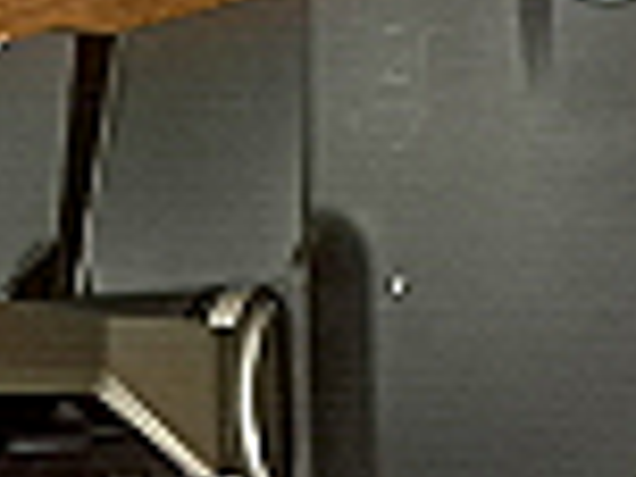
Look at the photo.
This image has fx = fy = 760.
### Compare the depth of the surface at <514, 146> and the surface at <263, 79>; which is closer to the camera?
The surface at <514, 146> is nearer.

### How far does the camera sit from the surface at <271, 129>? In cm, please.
Around 53.4cm.

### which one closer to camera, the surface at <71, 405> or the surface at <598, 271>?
I'd say the surface at <71, 405>.

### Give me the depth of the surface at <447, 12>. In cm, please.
It's roughly 48.1cm from the lens.

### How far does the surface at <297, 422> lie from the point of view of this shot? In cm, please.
I'd say 39.1cm.

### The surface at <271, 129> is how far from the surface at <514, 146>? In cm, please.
They're about 16.6cm apart.

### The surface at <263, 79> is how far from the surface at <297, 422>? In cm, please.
It's about 26.9cm.

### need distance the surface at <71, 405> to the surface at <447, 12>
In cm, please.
Somewhere around 32.1cm.

